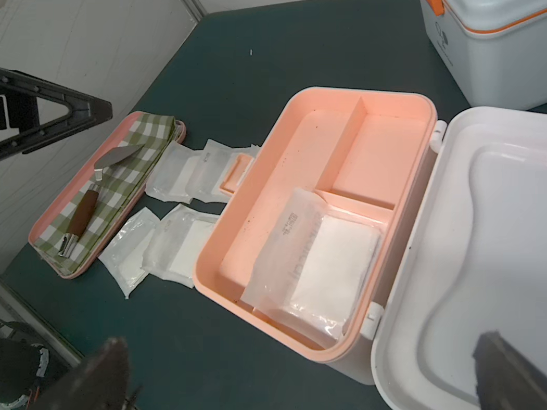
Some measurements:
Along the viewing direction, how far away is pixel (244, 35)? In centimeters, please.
75.0cm

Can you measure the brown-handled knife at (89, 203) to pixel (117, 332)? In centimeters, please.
24.3cm

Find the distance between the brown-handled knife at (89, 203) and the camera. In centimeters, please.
63.8cm

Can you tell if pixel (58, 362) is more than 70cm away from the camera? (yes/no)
no

